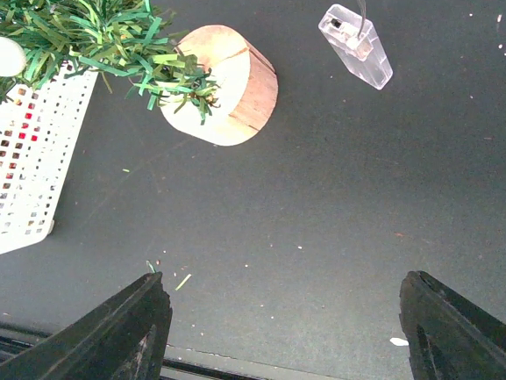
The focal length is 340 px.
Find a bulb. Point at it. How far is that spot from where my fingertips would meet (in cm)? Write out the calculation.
Where the fingertips would meet: pixel (285, 290), depth ~ 9.6 cm
Bulb: pixel (10, 53), depth ~ 13.5 cm
Ahead = object depth - fingertip depth = 13.5 - 9.6 = 3.9 cm
Right of the fingertips ~ -10.8 cm
Down from the fingertips ~ -8.0 cm
Straight-line distance = sqrt(ahead**2 + right**2 + down**2) = sqrt(3.9**2 + (-10.8)**2 + (-8.0)**2) = 14.0 cm
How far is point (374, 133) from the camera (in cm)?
26.3
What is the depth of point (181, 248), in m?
0.33
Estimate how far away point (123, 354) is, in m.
0.07
